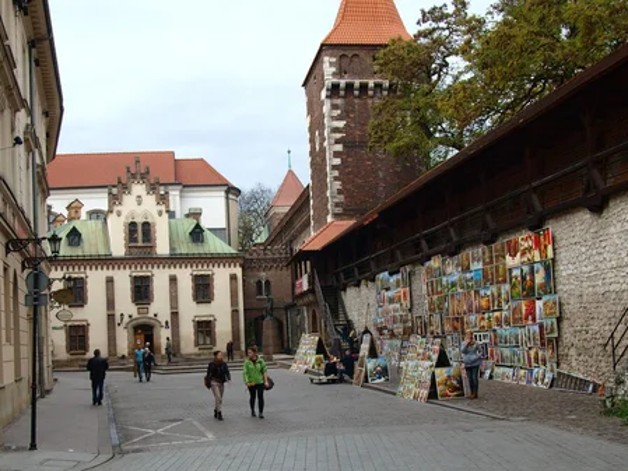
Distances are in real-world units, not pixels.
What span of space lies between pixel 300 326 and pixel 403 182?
38.2 feet

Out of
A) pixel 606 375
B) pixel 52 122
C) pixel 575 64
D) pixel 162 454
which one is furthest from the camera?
pixel 52 122

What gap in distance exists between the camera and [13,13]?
23.2 metres

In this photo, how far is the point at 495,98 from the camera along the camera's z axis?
33.8m

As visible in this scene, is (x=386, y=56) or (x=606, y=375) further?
(x=386, y=56)

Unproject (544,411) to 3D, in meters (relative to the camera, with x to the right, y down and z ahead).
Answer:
(4.15, 3.17, 17.99)

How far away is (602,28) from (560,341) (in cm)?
1126

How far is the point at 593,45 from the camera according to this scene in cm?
3019

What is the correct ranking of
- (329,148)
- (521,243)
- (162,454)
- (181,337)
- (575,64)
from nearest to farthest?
(162,454) < (521,243) < (575,64) < (329,148) < (181,337)

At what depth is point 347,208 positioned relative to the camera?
55.1 metres

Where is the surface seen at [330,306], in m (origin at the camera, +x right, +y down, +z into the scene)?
(0.85, 3.64, 50.75)

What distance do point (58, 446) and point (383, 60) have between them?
98.0 feet

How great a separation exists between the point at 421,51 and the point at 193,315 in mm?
30315

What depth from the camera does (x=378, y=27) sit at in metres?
57.6

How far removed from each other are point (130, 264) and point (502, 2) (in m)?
37.3

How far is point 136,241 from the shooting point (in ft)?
221

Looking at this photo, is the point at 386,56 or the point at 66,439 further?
the point at 386,56

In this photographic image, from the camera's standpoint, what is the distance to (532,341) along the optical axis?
24.0m

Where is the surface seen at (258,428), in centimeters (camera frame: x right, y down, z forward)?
(-103, 357, 1836)

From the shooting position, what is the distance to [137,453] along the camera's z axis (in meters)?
15.4

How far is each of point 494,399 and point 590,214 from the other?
4.41 metres

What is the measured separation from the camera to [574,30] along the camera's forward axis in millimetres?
32926

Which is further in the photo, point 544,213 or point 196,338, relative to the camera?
point 196,338
